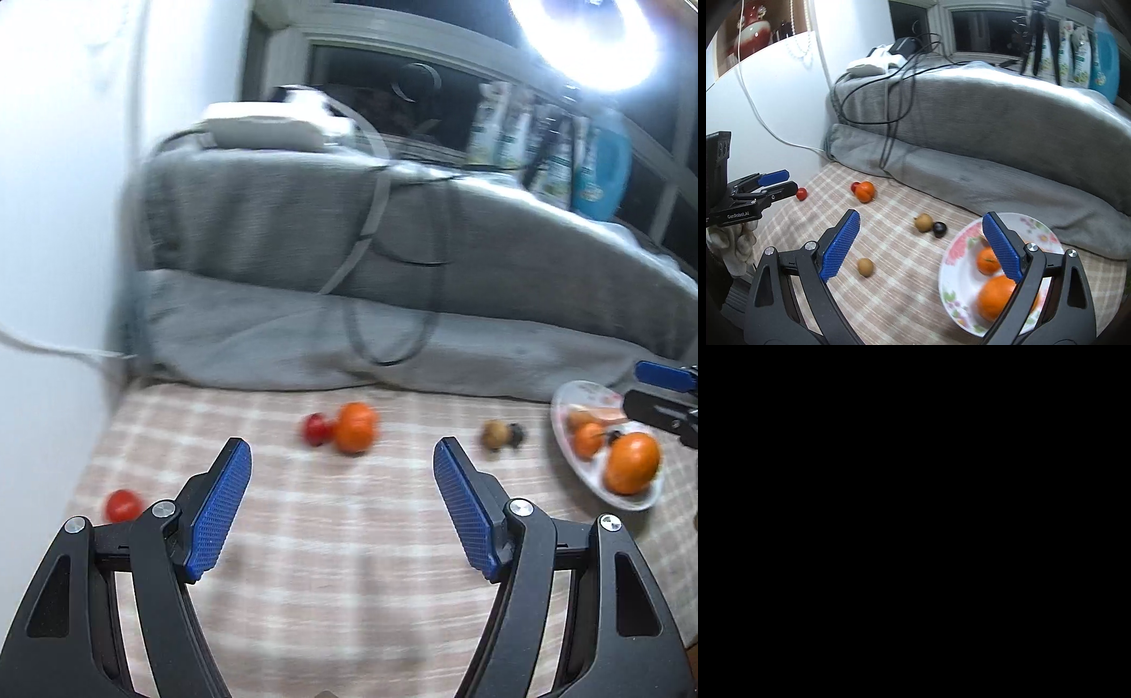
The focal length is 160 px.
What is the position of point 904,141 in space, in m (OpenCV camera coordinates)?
(-0.033, -0.056, 0.344)

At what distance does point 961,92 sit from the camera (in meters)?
0.207

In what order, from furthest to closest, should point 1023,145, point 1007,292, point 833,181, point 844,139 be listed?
point 844,139, point 833,181, point 1023,145, point 1007,292

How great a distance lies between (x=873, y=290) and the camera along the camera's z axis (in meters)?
0.180

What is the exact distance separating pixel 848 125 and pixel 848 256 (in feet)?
1.104

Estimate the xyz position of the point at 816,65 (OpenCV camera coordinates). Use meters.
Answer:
(-0.287, -0.284, 0.318)

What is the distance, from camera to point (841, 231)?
0.082 metres

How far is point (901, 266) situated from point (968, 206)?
5.62 inches

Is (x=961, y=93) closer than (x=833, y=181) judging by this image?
Yes

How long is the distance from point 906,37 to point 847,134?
29.9cm

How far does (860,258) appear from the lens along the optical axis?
0.203 meters

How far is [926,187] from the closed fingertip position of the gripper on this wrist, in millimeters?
168

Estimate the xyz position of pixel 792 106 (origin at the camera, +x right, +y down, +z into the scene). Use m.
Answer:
(-0.334, -0.163, 0.310)

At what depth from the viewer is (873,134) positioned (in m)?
0.373

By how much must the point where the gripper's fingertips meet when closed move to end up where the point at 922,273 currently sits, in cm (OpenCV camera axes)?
(0.3, 11.3, 6.9)

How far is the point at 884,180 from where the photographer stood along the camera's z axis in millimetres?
352

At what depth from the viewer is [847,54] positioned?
376 millimetres

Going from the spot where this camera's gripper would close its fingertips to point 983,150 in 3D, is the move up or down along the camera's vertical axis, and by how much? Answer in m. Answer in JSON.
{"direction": "up", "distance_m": 0.065}

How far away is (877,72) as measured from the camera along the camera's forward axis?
1.024 ft

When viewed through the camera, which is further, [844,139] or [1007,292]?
[844,139]

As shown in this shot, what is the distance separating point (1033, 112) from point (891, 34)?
0.603 meters

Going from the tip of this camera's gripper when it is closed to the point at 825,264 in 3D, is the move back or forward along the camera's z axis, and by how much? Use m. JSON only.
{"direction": "back", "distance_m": 0.072}

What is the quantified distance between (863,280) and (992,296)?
0.597ft

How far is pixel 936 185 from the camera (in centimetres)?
27.9

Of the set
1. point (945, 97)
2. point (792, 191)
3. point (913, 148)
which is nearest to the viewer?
point (792, 191)

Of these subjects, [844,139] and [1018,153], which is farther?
[844,139]

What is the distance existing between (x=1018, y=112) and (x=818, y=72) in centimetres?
48.3
